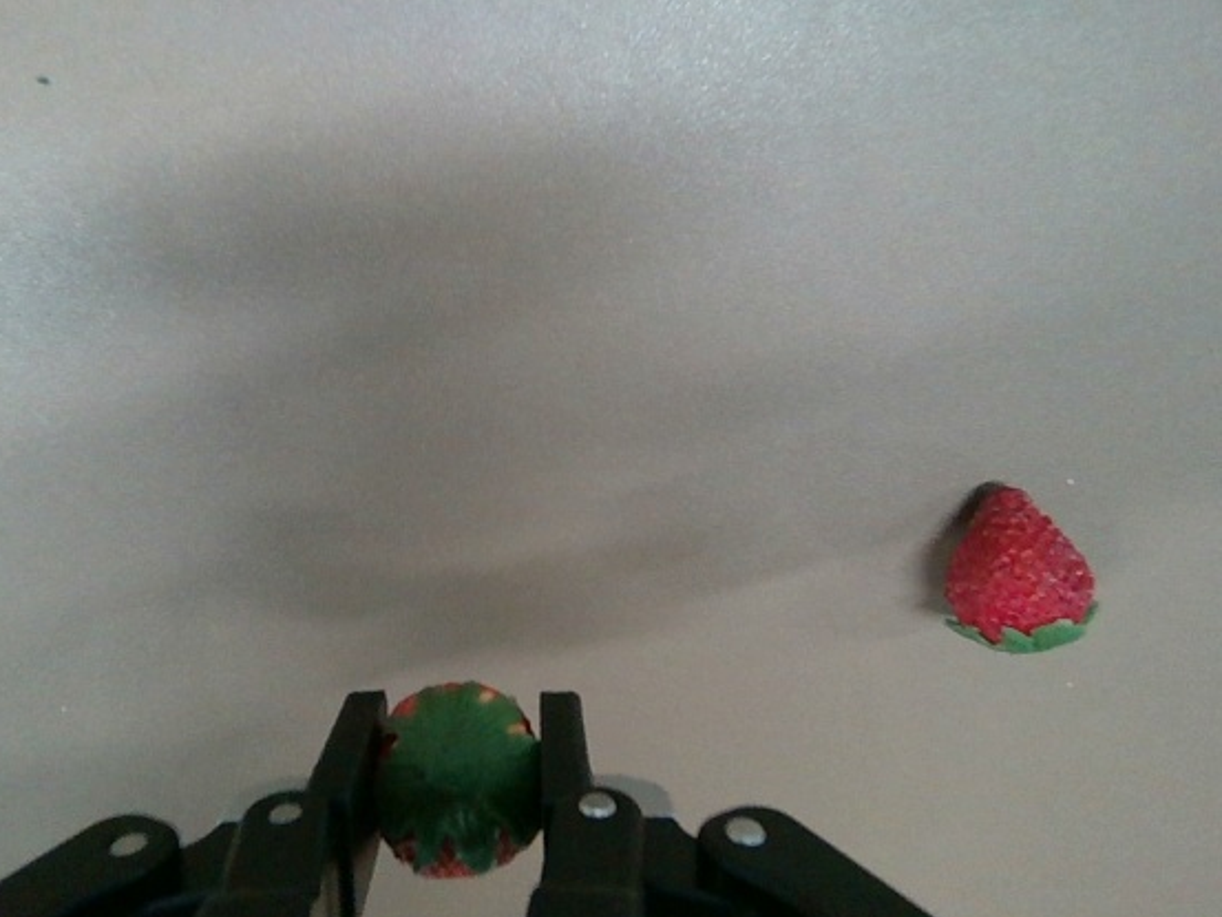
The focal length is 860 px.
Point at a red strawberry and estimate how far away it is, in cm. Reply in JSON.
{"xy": [1017, 580], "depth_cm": 19.3}
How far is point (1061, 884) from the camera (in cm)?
25.1
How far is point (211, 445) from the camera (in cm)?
21.3
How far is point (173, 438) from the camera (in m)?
0.213
